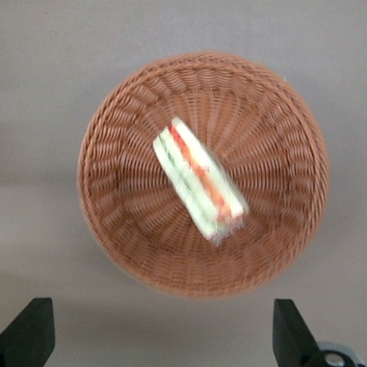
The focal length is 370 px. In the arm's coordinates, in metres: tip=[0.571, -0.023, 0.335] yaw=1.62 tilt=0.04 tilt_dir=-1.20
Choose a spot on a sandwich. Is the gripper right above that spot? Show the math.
Sandwich: pixel (200, 180)
Going straight down, the gripper lands at: (189, 194)
Error right in the image ≈ 0.012 m
Error up in the image ≈ 0.014 m
Image right, in the arm's axes = (cos(yaw), sin(yaw)) = (cos(1.62), sin(1.62)) = (-0.049, 0.999)
Image up, in the arm's axes = (-sin(yaw), cos(yaw)) = (-0.999, -0.049)
Move = error right · image right + error up · image up = 0.012 · (-0.049, 0.999) + 0.014 · (-0.999, -0.049) = (-0.015, 0.011) m
New position = tip + move = (0.571, -0.023) + (-0.015, 0.011) = (0.556, -0.012) m
Distance to move = √((-0.015)² + 0.011²) = 0.019 m
Lined up (within 0.02 m)? 0.019 < 0.02, so yes
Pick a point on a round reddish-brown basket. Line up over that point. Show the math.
Round reddish-brown basket: pixel (288, 141)
Going straight down, the gripper lands at: (189, 194)
Error right in the image ≈ 0.119 m
Error up in the image ≈ 0.049 m
Image right, in the arm's axes = (cos(yaw), sin(yaw)) = (cos(1.62), sin(1.62)) = (-0.049, 0.999)
Image up, in the arm's axes = (-sin(yaw), cos(yaw)) = (-0.999, -0.049)
Move = error right · image right + error up · image up = 0.119 · (-0.049, 0.999) + 0.049 · (-0.999, -0.049) = (-0.055, 0.116) m
New position = tip + move = (0.571, -0.023) + (-0.055, 0.116) = (0.516, 0.093) m
Distance to move = √((-0.055)² + 0.116²) = 0.128 m
Already lined up (within 0.02 m)? 0.128 ≥ 0.02, so no
